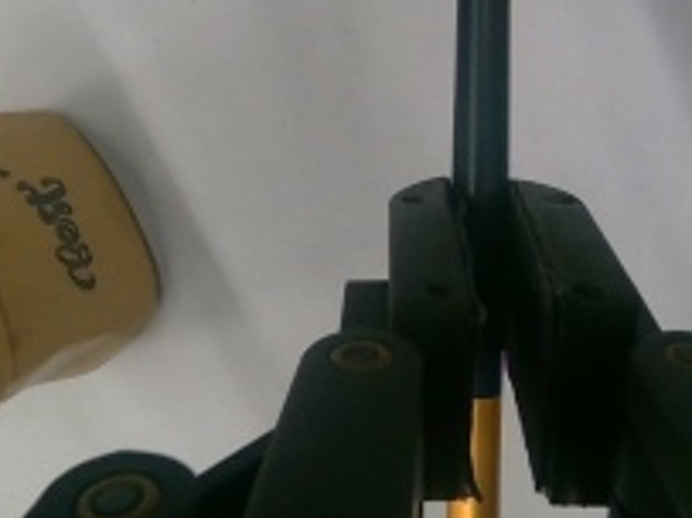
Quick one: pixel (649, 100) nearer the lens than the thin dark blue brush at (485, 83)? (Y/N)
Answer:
N
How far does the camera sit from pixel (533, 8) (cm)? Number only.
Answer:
16.9
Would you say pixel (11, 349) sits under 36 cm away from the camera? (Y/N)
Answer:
Y
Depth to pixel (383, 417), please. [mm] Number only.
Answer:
65
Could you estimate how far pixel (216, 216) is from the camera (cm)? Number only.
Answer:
22.8
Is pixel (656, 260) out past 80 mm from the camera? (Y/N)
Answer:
Y
